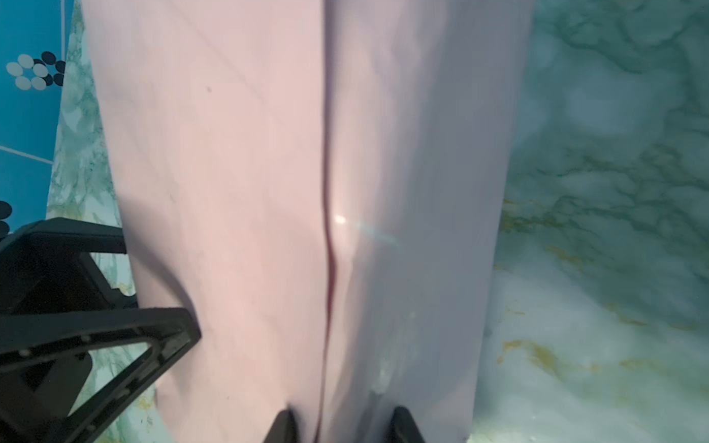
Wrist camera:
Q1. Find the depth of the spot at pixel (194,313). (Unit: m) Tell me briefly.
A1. It's 0.127 metres away.

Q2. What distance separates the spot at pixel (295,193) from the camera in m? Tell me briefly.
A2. The spot at pixel (295,193) sits about 0.066 metres away.

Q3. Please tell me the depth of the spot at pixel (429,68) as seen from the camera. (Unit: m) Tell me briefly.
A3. Estimated at 0.058 metres.

